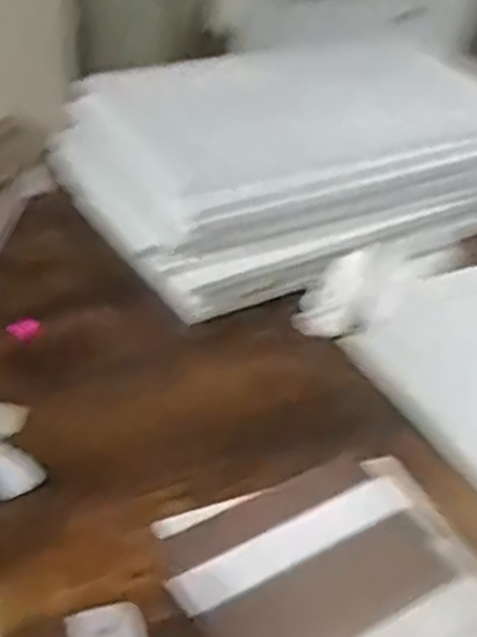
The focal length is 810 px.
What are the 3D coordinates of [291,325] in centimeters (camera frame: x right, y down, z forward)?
(7.6, 1.4, 121.6)

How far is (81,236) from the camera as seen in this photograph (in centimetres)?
130.7

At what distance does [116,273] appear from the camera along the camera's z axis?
1.276 m

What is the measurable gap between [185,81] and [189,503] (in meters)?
0.804

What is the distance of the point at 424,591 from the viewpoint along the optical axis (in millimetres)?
843

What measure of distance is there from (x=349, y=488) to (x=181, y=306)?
375mm

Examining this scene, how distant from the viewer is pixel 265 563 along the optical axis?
84.0 centimetres

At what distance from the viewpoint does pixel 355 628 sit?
80.9 centimetres

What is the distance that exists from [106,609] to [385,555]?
0.315m

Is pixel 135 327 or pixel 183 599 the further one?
pixel 135 327

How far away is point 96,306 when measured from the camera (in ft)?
4.008

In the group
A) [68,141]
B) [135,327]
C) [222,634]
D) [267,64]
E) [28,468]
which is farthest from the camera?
[267,64]

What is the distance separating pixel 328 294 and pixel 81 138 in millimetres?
457

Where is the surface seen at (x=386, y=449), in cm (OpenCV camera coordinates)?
(18.0, 16.3, 100.1)

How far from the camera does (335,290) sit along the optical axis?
1.218 m

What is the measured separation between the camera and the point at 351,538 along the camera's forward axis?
34.54 inches

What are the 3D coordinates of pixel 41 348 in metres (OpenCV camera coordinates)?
(-0.283, 0.044, 1.141)

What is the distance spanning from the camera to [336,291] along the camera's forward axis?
1.211 metres

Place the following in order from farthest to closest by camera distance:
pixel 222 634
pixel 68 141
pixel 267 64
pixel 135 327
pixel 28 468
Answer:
pixel 267 64 → pixel 68 141 → pixel 135 327 → pixel 28 468 → pixel 222 634

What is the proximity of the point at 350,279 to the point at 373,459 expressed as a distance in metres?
0.322

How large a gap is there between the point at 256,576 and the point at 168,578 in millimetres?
95

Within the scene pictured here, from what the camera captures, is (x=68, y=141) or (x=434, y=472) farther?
(x=68, y=141)

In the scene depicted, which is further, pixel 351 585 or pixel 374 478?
pixel 374 478
